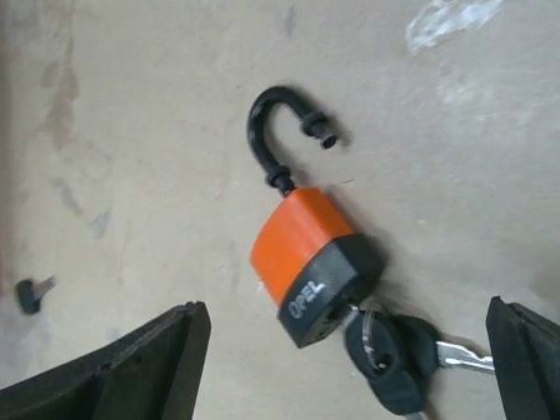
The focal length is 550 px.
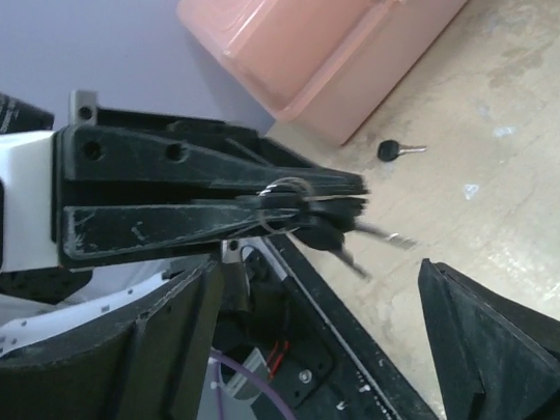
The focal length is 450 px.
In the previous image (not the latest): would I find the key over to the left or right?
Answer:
right
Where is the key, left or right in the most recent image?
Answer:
right
